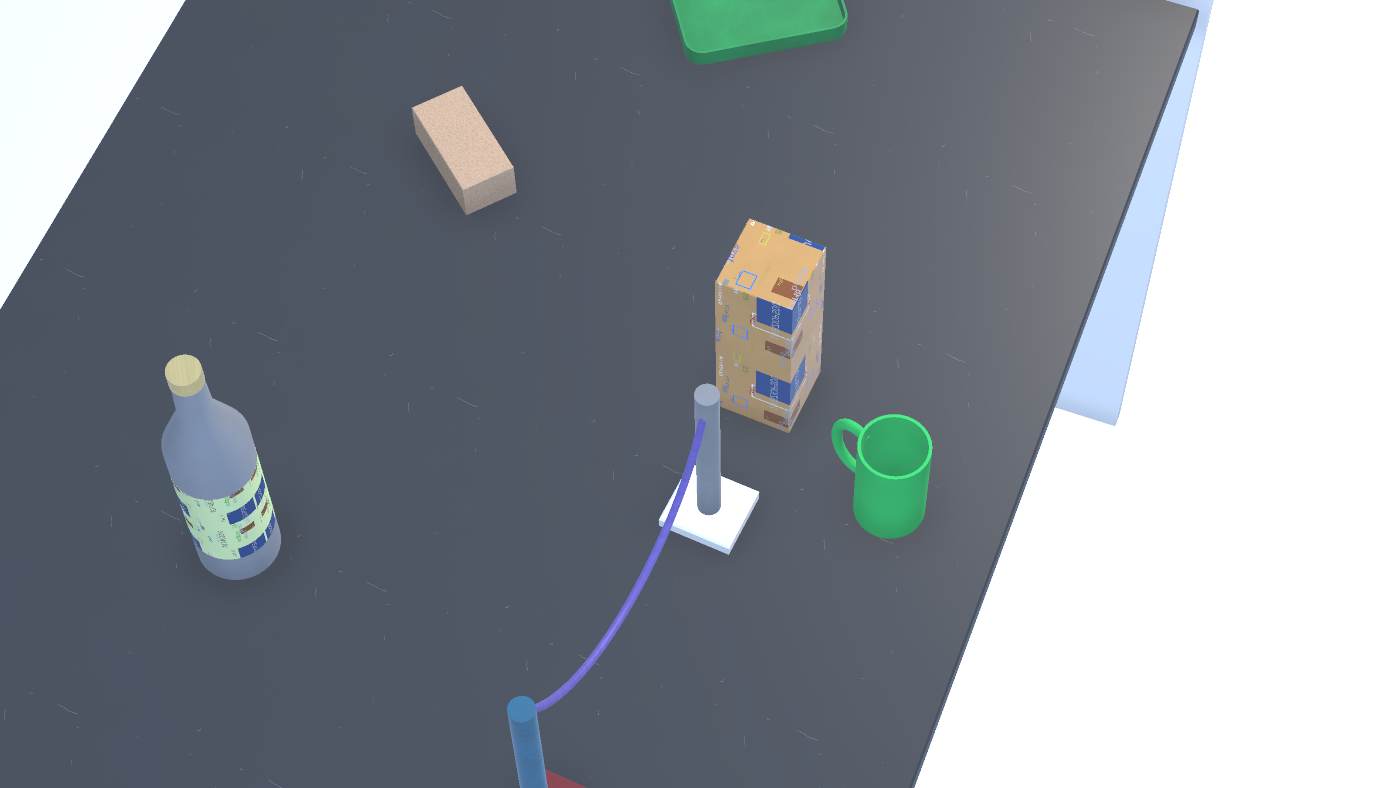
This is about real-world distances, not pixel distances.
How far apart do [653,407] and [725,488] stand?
11.7 centimetres

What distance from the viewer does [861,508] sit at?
2551 millimetres

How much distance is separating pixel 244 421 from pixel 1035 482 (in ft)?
4.559

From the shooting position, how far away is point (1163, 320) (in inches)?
144.43

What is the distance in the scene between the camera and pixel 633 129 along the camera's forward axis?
2.807 metres

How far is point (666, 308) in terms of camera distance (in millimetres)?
2699

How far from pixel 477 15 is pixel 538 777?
2.950 ft

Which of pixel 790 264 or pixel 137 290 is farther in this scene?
pixel 137 290

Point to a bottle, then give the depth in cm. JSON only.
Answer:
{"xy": [218, 477], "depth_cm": 239.9}

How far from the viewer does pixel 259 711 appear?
2491 millimetres

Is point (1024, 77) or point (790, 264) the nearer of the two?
point (790, 264)

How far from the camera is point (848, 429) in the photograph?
252.4cm

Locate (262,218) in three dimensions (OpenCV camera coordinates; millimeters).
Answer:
(-424, -170, 2758)

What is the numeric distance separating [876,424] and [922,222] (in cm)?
31.0

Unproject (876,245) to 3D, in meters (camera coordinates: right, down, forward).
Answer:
(0.169, -0.143, 2.733)

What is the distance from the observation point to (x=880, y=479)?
2482mm

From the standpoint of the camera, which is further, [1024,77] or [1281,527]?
[1281,527]

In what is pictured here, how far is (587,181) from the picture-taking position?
9.106 feet
